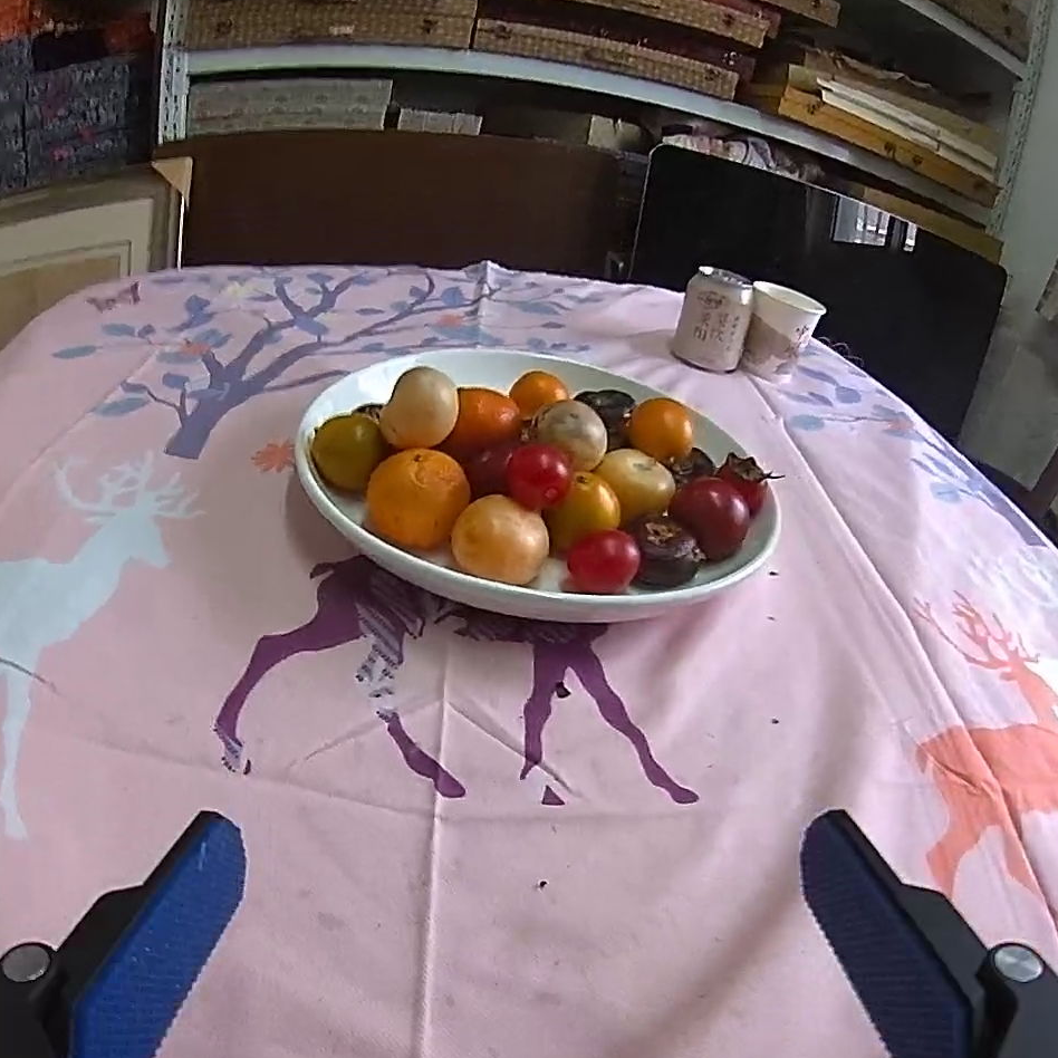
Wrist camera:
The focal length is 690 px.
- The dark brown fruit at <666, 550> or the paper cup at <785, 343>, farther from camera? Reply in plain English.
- It would be the paper cup.
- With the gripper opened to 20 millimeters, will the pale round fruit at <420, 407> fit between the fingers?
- No
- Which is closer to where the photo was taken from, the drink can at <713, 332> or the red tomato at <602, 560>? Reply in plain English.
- The red tomato is closest.
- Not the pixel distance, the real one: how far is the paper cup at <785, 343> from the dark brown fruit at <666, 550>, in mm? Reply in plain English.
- roughly 393 millimeters
